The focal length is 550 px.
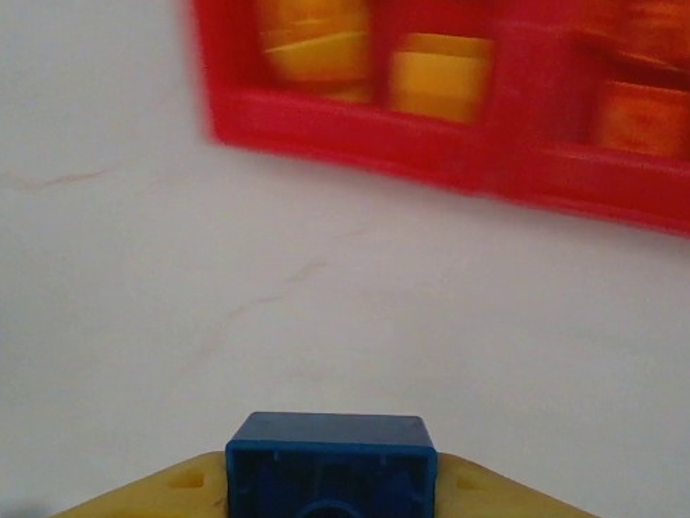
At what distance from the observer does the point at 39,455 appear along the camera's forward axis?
0.846ft

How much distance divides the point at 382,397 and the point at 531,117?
127mm

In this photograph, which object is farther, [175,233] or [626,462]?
[175,233]

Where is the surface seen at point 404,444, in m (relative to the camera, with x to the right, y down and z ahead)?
(0.008, 0.026, 0.076)

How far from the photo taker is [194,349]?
25.4 centimetres

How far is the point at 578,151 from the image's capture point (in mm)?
197

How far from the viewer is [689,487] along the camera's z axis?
0.216 metres

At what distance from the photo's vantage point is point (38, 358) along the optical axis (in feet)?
0.871

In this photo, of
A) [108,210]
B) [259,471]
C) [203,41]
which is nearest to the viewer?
[259,471]

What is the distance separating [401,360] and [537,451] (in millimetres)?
67

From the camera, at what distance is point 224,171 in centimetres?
26.5

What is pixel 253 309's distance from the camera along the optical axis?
0.253 metres

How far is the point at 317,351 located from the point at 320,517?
0.170 metres

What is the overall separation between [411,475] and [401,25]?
224 mm

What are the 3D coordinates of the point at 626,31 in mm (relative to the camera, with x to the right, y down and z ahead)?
(108, -87, 219)

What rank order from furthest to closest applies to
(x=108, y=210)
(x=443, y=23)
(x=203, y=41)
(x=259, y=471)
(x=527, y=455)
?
(x=108, y=210) > (x=443, y=23) > (x=527, y=455) > (x=203, y=41) > (x=259, y=471)

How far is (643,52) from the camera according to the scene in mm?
219

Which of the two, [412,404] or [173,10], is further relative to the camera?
[173,10]

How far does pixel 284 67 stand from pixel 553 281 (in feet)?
0.465

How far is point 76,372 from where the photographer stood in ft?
0.858

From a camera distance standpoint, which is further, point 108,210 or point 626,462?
point 108,210

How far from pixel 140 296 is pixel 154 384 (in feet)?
0.141

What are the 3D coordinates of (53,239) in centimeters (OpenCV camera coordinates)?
(-14.8, -1.0, 27.4)
